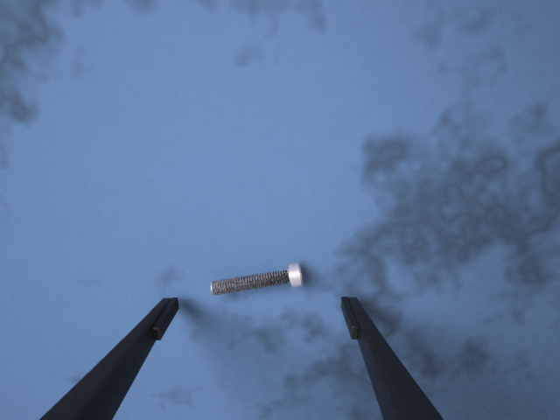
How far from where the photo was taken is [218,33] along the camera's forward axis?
3.98 inches

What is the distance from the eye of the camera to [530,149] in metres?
0.109

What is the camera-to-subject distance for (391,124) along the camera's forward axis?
0.107 m

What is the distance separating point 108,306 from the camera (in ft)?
0.420

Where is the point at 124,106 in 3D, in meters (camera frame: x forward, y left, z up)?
(0.108, 0.056, 0.037)

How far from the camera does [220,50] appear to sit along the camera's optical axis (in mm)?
102

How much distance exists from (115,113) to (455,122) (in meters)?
0.122

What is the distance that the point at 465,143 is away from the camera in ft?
0.356

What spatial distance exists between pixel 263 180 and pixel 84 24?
0.080 metres

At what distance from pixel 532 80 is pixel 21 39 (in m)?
0.177

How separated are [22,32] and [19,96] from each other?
0.84 inches

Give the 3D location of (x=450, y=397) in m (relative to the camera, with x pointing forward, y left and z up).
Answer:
(0.136, -0.078, -0.086)

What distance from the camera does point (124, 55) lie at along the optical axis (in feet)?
0.339

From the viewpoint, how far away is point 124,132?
0.110 metres
